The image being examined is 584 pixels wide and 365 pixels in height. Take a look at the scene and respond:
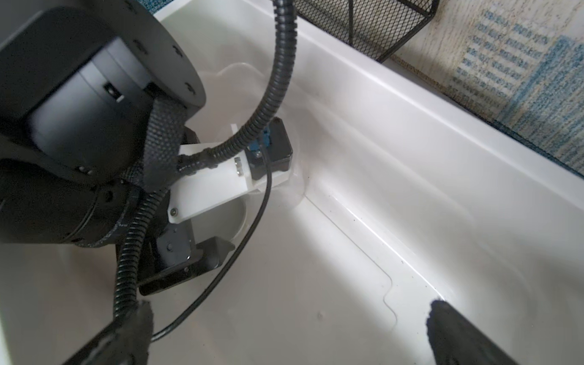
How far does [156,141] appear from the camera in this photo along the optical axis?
0.117m

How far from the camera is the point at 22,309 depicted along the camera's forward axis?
150mm

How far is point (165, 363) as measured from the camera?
0.281 metres

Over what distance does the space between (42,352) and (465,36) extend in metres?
0.420

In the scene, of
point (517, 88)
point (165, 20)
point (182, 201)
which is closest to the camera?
point (182, 201)

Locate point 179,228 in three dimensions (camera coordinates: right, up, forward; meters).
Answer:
(-0.076, -0.028, 0.197)

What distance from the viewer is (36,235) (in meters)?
0.137

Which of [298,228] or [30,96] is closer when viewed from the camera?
[30,96]

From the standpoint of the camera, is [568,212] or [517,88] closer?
[568,212]

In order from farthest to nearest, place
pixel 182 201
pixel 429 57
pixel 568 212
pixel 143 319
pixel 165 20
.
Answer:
pixel 429 57, pixel 165 20, pixel 182 201, pixel 568 212, pixel 143 319

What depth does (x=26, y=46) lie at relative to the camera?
0.085 m

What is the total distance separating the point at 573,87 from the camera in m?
0.260

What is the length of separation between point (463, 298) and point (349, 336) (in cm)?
10.1

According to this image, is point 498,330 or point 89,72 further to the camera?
point 498,330

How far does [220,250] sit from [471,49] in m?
0.330

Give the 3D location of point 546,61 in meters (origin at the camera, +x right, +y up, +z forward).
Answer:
(0.240, 0.108, 0.263)

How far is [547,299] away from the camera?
16.0 centimetres

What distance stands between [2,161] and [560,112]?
422mm

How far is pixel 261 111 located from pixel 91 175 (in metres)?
0.082

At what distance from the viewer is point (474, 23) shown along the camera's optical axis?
0.292 m

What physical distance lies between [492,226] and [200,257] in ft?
0.604

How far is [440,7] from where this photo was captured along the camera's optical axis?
12.16 inches

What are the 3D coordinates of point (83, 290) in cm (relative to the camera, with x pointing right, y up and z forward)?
(-13.8, -6.6, 19.4)
